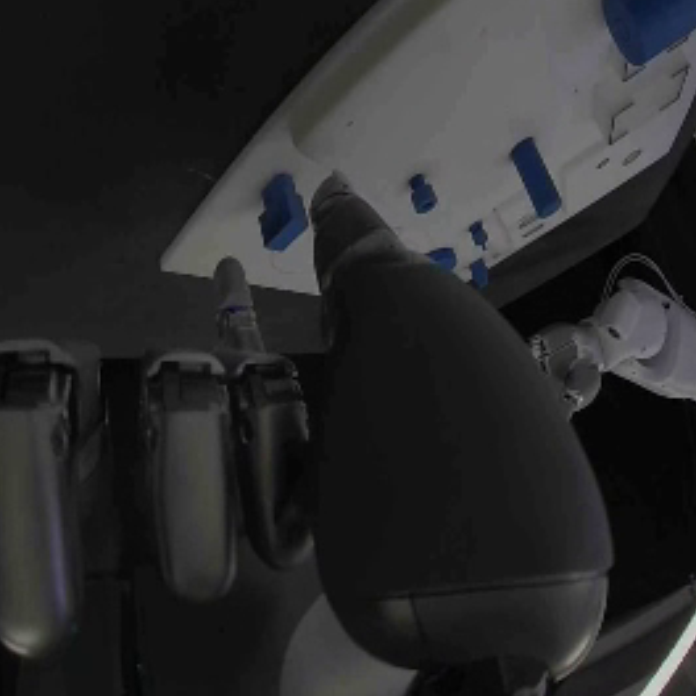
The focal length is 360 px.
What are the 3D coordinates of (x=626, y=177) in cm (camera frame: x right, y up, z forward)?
(33.4, 15.2, 32.9)

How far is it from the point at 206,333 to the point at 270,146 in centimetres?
20.5

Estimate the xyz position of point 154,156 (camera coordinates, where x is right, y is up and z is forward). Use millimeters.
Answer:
(-85, 67, 132)

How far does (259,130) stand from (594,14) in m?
0.18

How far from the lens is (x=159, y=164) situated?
0.14 metres

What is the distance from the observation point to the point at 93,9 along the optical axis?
2.79 inches

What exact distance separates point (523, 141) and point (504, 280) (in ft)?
1.33

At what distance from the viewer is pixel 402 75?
0.12m

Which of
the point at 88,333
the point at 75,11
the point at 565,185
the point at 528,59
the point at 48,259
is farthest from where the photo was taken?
the point at 565,185

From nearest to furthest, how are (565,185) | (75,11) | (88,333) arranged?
(75,11) → (88,333) → (565,185)

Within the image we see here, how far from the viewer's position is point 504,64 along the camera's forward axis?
0.416 ft

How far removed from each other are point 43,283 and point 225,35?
0.545ft

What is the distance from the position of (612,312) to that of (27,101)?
579 mm

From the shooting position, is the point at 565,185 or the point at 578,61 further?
the point at 565,185

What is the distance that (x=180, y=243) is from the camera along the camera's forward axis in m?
0.18

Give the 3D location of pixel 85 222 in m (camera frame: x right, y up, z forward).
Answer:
(-0.132, 0.049, 0.143)

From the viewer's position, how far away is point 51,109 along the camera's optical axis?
0.09 meters

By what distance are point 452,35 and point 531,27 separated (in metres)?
0.04

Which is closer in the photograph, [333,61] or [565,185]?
[333,61]

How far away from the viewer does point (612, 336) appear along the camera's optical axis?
408 millimetres

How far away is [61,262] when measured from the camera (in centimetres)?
15.6

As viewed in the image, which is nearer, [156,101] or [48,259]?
[156,101]

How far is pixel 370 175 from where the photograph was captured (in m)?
0.17
